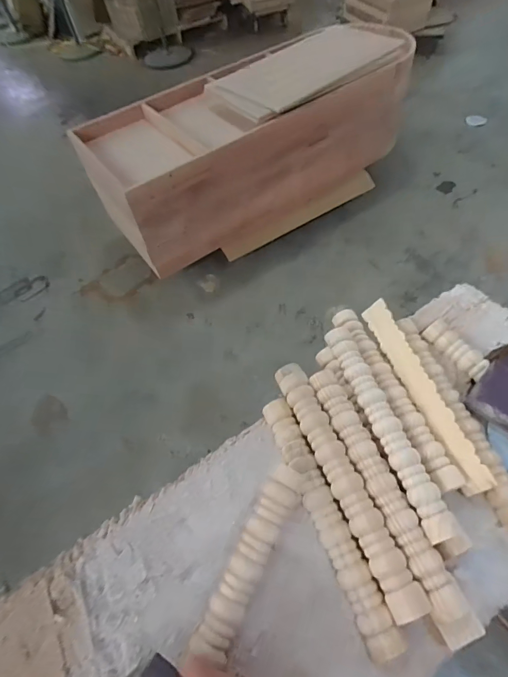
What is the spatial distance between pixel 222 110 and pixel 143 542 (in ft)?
4.544

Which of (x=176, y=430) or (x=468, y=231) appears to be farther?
(x=468, y=231)

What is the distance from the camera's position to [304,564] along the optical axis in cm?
41.6

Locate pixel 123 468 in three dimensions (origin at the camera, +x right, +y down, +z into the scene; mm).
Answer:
(-378, 378, 1088)

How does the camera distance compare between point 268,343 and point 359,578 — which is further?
point 268,343

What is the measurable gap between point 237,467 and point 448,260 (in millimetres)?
1408

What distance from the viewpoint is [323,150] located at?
1526mm

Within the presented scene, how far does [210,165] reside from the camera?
1289 millimetres

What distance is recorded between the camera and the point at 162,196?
1.166 metres

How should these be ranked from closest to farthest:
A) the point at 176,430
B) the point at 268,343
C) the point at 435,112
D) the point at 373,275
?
1. the point at 176,430
2. the point at 268,343
3. the point at 373,275
4. the point at 435,112

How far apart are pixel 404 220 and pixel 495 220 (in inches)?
15.20

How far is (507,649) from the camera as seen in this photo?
0.878m

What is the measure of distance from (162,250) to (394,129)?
1.287 m

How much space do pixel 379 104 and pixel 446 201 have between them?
515 mm

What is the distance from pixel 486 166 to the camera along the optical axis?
1799 millimetres

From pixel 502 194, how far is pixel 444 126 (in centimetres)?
48.5

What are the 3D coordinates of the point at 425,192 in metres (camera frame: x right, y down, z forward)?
(0.770, -0.652, 1.680)

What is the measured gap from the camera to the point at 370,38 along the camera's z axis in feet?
4.982

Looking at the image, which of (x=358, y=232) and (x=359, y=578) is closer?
(x=359, y=578)

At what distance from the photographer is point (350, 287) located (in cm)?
146.4

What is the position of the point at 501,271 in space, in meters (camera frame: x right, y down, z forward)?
(0.951, -0.256, 1.440)

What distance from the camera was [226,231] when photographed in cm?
137.8

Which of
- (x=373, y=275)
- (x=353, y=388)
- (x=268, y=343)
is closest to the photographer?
(x=353, y=388)
